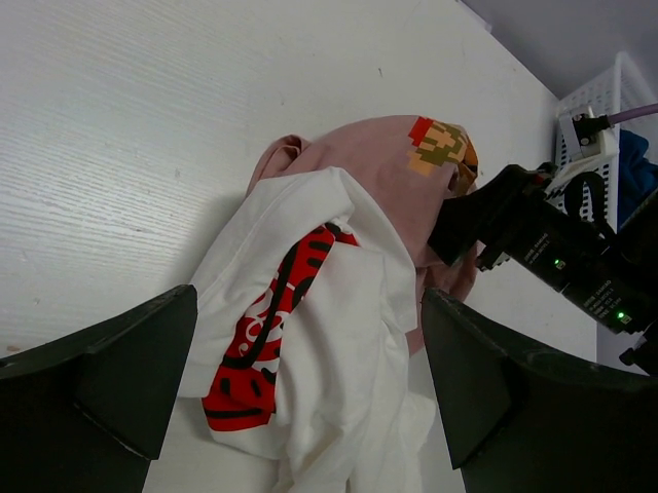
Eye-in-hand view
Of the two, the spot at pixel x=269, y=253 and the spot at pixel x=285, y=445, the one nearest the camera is the spot at pixel x=269, y=253.
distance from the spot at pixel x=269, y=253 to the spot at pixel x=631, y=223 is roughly 10.0 inches
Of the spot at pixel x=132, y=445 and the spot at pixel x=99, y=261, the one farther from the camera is the spot at pixel x=99, y=261.
